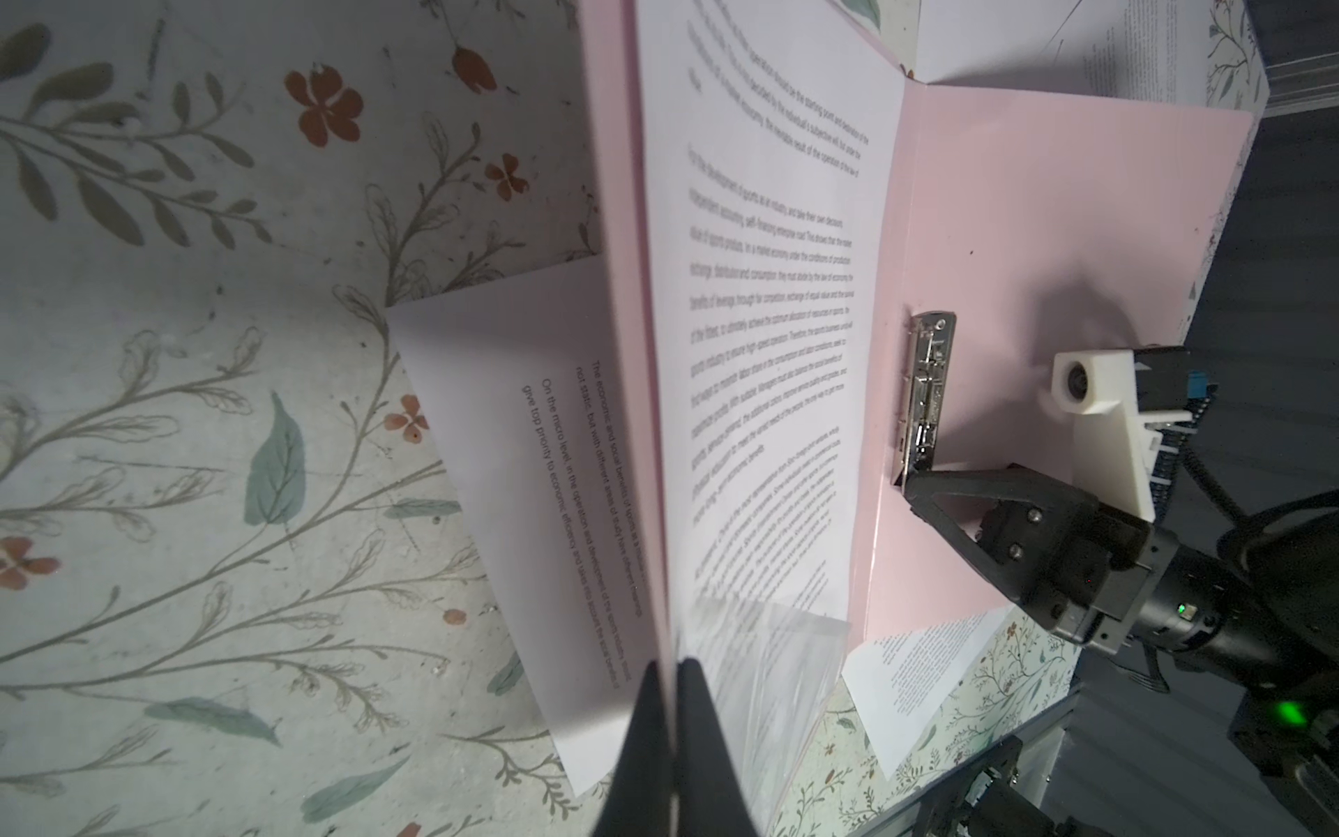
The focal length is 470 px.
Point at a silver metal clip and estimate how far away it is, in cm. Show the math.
Position in the image: (932, 326)
Endpoints: (915, 471), (934, 312)
Apparent size = sqrt((934 - 915)**2 + (471 - 312)**2) = 160 px
True size ~ 8.3 cm
Distance = focal length * true size / apparent size = 470 * 8.3 / 160 = 24.4 cm
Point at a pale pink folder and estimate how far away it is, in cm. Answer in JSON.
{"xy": [1057, 199], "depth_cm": 24.4}
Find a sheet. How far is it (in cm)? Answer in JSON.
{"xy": [504, 347], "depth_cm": 15.5}
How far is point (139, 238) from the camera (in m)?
0.108
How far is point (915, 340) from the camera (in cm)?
24.8
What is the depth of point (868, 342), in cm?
23.9
